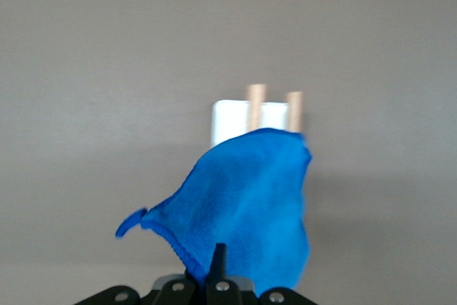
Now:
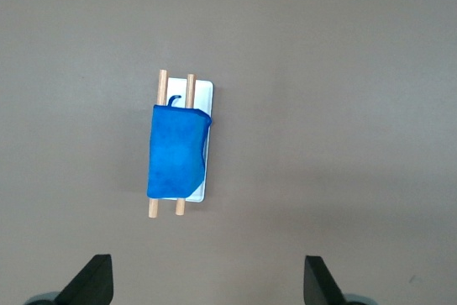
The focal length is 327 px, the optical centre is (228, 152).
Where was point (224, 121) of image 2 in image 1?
[315, 165]
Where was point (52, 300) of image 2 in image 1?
on the gripper
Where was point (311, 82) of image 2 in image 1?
[438, 103]
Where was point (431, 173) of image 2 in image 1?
out of view
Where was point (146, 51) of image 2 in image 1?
[192, 61]
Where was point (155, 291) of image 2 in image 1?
out of view
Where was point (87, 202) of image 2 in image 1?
hidden
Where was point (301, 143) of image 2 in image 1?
[428, 193]
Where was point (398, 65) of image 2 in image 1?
out of view
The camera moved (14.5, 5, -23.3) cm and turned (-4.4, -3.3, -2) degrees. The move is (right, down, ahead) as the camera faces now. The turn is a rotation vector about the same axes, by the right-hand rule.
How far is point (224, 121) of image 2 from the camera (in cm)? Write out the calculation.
Match in image 1: (315, 165)
Lens distortion: small
Without the rotation = (315, 165) rotated by (4.4, 3.3, 2) degrees = (335, 143)
Shift in x = 335 - 224 = 111 px
Pixels from centre = 335 - 228 = 107 px
Depth = (focal length * move right - pixels from centre * move ahead) / shift = (327 * 14.5 - 107 * (-23.3)) / 111 = (4741.5 - (-2493.1)) / 111 = 7234.6 / 111 = 65.2 cm
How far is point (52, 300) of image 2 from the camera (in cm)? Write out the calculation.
Match in image 1: it moves with the camera, so can't triangulate
Depth ~ 11.6 cm
